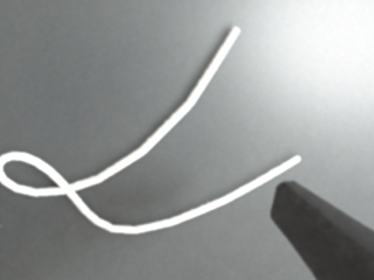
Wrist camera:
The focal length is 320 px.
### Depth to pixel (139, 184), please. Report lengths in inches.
5.3 in

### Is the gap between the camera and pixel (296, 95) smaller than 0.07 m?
nope

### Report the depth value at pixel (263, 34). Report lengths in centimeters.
12.6 cm

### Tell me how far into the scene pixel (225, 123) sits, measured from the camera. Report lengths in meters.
0.134 m

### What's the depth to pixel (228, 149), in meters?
0.138 m

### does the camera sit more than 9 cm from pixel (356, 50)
yep

